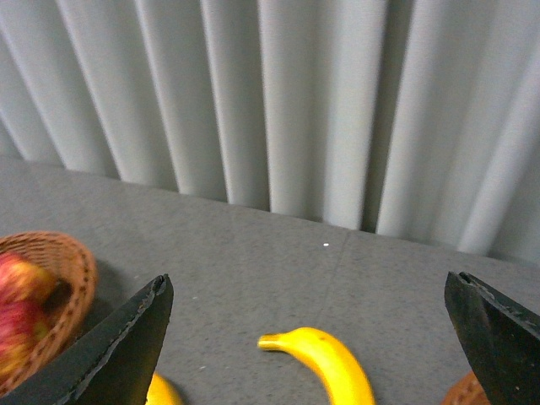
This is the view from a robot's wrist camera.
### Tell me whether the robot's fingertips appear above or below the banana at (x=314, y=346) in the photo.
Above

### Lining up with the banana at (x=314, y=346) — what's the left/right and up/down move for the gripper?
Right by 0.034 m, down by 0.211 m

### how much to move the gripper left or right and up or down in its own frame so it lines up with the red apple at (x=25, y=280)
Left by 0.273 m, down by 0.179 m

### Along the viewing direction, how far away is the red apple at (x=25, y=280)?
0.358 m

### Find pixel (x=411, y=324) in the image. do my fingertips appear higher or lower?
Higher

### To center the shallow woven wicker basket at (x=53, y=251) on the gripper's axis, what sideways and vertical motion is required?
Left by 0.293 m, down by 0.199 m

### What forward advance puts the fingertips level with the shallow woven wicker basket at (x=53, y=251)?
0.271 m

